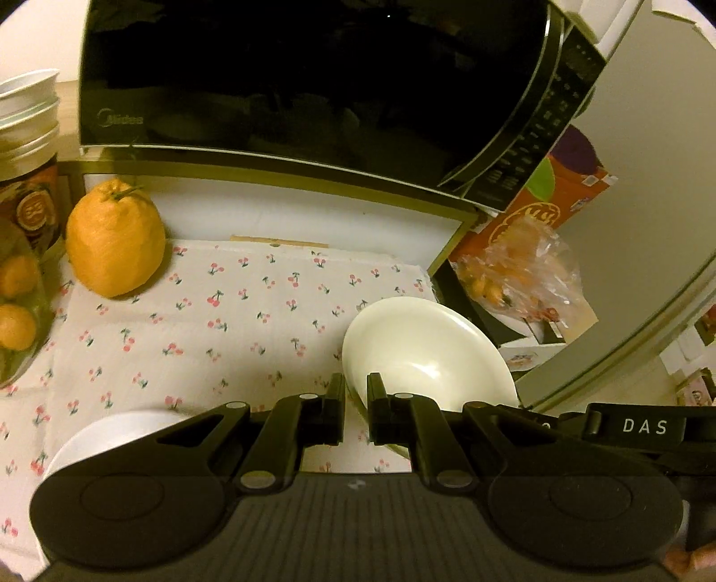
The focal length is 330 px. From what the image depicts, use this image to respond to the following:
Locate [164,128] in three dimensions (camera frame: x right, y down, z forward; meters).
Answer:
(-0.130, -0.116, 0.172)

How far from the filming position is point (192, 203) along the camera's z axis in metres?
0.273

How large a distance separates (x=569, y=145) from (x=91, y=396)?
1.620 ft

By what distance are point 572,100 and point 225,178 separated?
33.1cm

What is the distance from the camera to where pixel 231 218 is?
301 mm

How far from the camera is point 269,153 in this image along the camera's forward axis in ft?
0.710

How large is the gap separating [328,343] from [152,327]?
0.476 feet

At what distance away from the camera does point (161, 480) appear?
51mm

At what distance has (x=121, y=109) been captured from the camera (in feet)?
0.483

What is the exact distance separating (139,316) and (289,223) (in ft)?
0.575

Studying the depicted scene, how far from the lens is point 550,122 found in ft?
0.779

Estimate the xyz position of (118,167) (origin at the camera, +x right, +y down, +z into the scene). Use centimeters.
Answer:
(-20.7, -11.6, 21.4)

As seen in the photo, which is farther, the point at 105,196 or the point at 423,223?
the point at 423,223

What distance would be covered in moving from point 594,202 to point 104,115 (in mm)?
715

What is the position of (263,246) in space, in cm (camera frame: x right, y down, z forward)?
(-9.2, -5.3, 31.4)

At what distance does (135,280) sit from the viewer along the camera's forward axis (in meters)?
0.207

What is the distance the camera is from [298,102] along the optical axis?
0.188m

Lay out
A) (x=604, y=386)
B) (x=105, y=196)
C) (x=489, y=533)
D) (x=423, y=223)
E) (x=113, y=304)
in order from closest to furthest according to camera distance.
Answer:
(x=489, y=533) < (x=105, y=196) < (x=113, y=304) < (x=423, y=223) < (x=604, y=386)

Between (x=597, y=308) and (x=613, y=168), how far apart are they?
0.277m

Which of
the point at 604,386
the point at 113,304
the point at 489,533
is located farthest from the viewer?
the point at 604,386

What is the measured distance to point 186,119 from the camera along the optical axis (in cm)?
17.3

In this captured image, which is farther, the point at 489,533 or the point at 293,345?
the point at 293,345

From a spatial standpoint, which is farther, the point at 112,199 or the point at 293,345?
the point at 293,345
